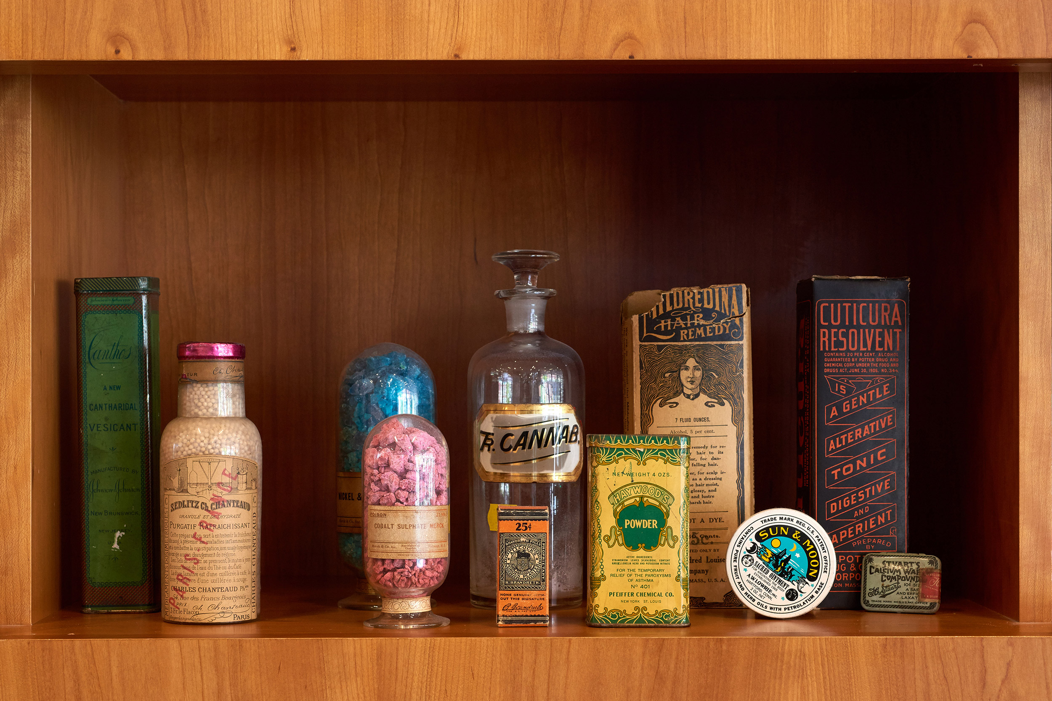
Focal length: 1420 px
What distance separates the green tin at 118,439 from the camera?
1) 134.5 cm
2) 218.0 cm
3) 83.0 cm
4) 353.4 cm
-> 3) 83.0 cm
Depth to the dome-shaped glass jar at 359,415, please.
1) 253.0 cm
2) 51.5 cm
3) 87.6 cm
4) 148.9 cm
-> 3) 87.6 cm
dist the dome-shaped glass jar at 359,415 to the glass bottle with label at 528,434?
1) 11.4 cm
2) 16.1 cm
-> 1) 11.4 cm
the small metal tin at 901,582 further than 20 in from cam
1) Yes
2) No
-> 1) Yes
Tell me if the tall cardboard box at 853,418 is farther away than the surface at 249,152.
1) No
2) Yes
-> 1) No
